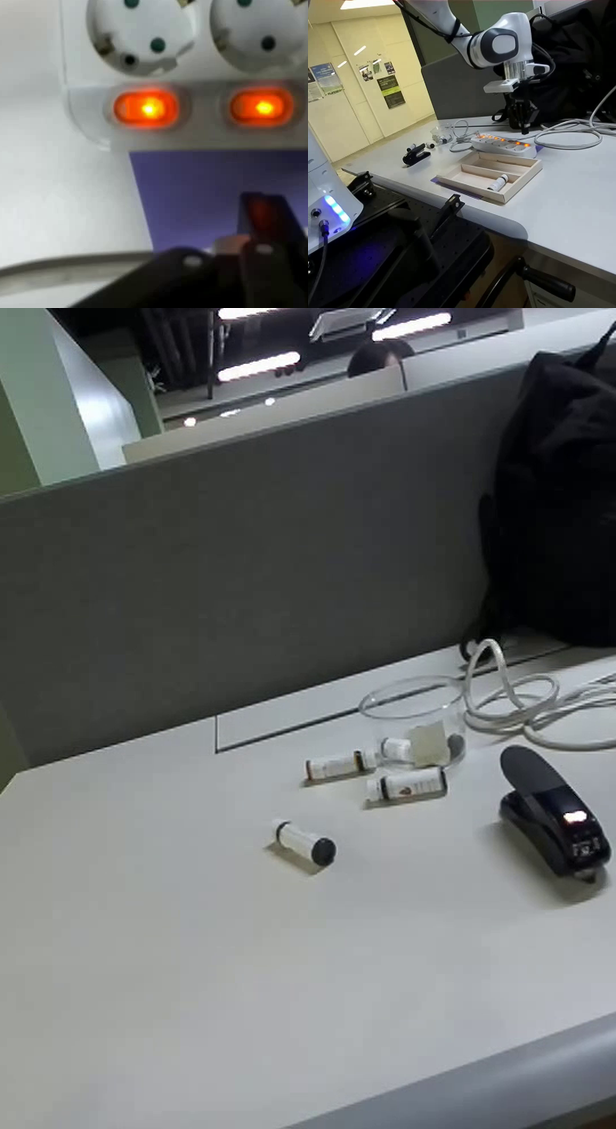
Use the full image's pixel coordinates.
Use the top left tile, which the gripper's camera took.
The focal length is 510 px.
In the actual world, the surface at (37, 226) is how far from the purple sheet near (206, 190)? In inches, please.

3.1 in

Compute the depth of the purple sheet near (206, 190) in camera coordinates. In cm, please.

22.8 cm

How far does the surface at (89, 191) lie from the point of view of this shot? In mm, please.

231 mm

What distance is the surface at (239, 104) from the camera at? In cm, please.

18.5 cm

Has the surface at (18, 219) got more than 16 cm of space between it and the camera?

yes

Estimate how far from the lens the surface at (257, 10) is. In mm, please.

194 mm

